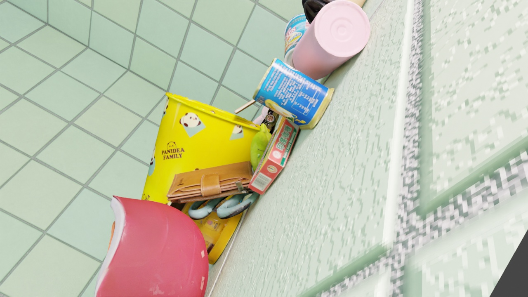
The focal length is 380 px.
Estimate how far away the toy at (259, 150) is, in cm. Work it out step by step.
Endpoints: (269, 129), (252, 168)
Real span ≈ 7.2 cm
Span in the image = √((269 − 252)² + (168 − 129)²) = 43 px
Depth = focal length × real span / span in the image = 380 × 7.2 / 43 = 63.6 cm
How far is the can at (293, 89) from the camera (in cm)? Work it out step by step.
Endpoints: (262, 78), (324, 111)
Real span ≈ 9.2 cm
Span in the image = √((324 − 262)² + (111 − 78)²) = 70 px
Depth = focal length × real span / span in the image = 380 × 9.2 / 70 = 49.9 cm
